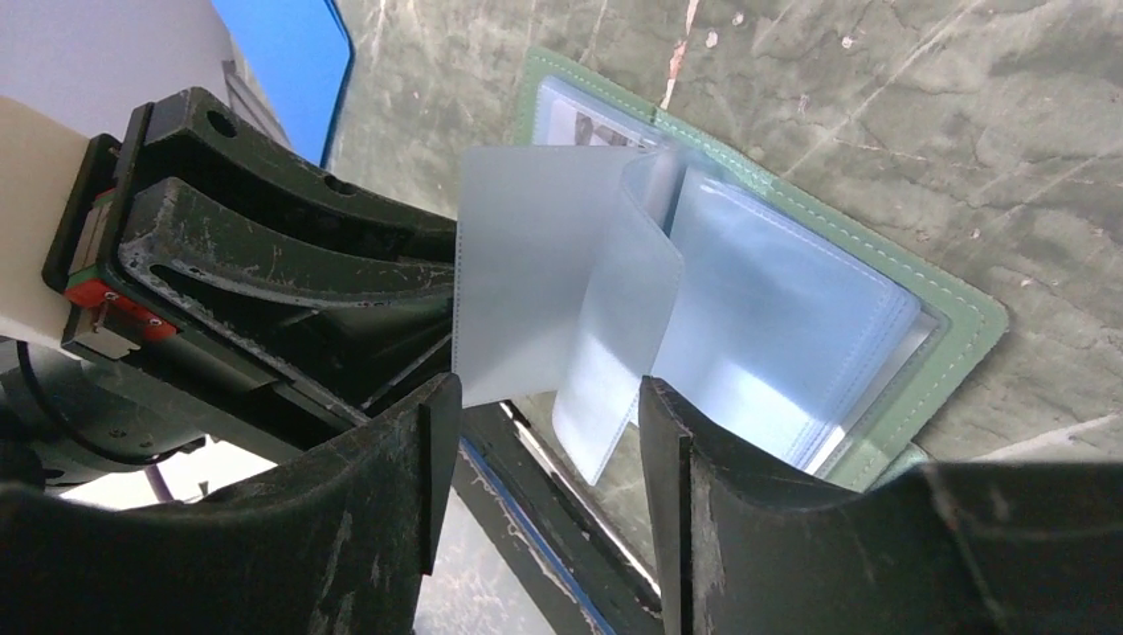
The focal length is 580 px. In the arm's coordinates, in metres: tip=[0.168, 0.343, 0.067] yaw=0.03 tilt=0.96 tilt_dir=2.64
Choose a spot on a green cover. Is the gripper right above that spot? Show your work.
Green cover: pixel (968, 311)
Going straight down, the gripper lands at: (606, 363)
Error right in the picture: about 0.070 m
Error up in the picture: about 0.030 m
Picture right, in the arm's axes = (cos(yaw), sin(yaw)) = (cos(0.03), sin(0.03)) = (1.000, 0.030)
Picture up, in the arm's axes = (-sin(yaw), cos(yaw)) = (-0.030, 1.000)
Move = error right * picture right + error up * picture up = 0.070 * (1.000, 0.030) + 0.030 * (-0.030, 1.000) = (0.069, 0.032) m
Goal = tip + move = (0.168, 0.343) + (0.069, 0.032) = (0.237, 0.375) m
Distance to move = sqrt(0.069^2 + 0.032^2) = 0.076 m
Lined up (within 0.02 m)? 0.076 >= 0.02, so no
